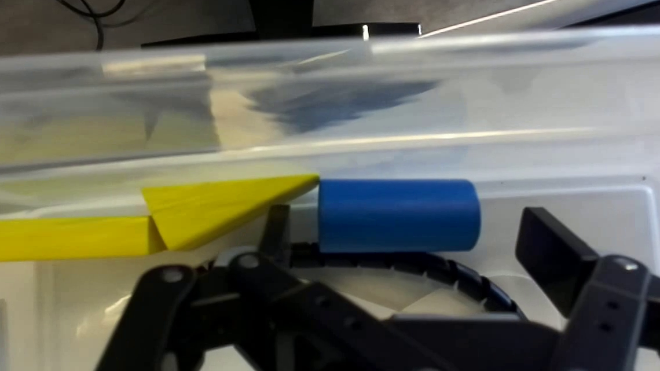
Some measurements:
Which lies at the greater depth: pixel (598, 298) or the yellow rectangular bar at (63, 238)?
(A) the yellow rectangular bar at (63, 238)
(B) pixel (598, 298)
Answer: A
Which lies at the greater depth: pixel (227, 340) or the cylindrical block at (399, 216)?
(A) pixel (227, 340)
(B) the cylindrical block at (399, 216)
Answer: B
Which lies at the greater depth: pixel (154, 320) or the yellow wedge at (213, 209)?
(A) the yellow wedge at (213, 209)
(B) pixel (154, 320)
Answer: A
